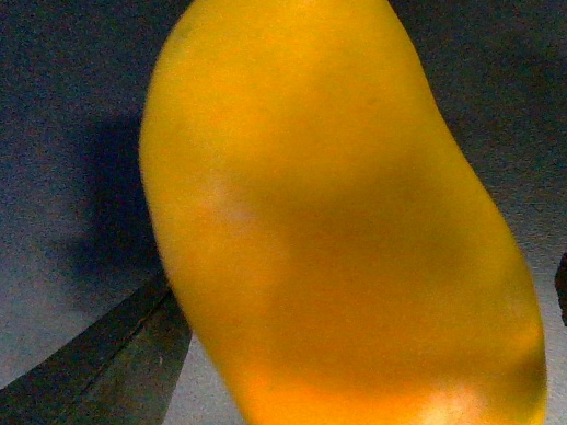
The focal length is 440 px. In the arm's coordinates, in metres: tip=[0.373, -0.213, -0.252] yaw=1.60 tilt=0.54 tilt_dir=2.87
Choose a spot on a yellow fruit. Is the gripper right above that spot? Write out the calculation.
Yellow fruit: pixel (348, 274)
Spot straight below the gripper: (367, 265)
Offset right in the picture ≈ -0.011 m
Offset up in the picture ≈ 0.005 m (measured in the arm's xy plane; from this camera angle, the point appears below the landing spot)
Picture right, in the arm's axes = (cos(yaw), sin(yaw)) = (cos(1.60), sin(1.60)) = (-0.029, 1.000)
Picture up, in the arm's axes = (-sin(yaw), cos(yaw)) = (-1.000, -0.029)
Move = offset right × picture right + offset up × picture up = -0.011 × (-0.029, 1.000) + 0.005 × (-1.000, -0.029) = (-0.005, -0.011) m
Goal = tip + move = (0.373, -0.213) + (-0.005, -0.011) = (0.368, -0.224) m
Length of the move = √((-0.005)² + (-0.011)²) = 0.012 m
Lined up (within 0.02 m)? 0.012 < 0.02, so yes
